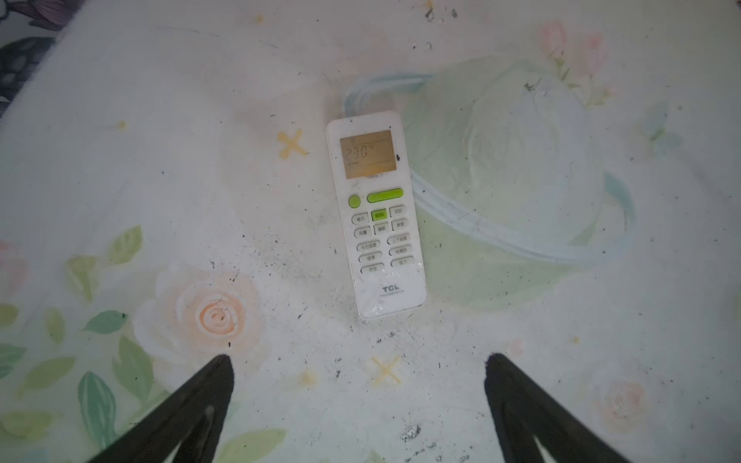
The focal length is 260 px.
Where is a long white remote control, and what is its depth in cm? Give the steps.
Position in the image: (364, 139)
Edge pixels: (362, 115), (393, 312)
Apparent size = sqrt((393 - 362)^2 + (312 - 115)^2) = 199 px
Physical size: about 13.8 cm
Distance = focal length * physical size / apparent size = 260 * 13.8 / 199 = 18.0 cm
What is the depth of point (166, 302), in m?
0.191
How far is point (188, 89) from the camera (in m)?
0.181
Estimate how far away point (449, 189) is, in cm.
21.2
